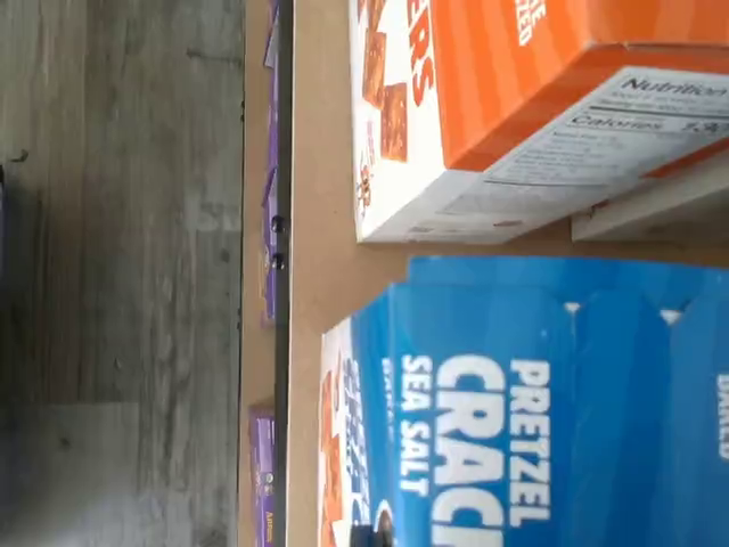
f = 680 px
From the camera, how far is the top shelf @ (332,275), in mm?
It's about 324 mm away.
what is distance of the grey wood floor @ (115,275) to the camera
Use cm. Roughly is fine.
101 cm.
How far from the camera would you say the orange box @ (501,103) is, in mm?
Close to 160 mm.
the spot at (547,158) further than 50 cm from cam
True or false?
False
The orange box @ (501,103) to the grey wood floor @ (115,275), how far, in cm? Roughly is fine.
~95 cm
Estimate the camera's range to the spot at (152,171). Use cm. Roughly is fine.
I'd estimate 104 cm.
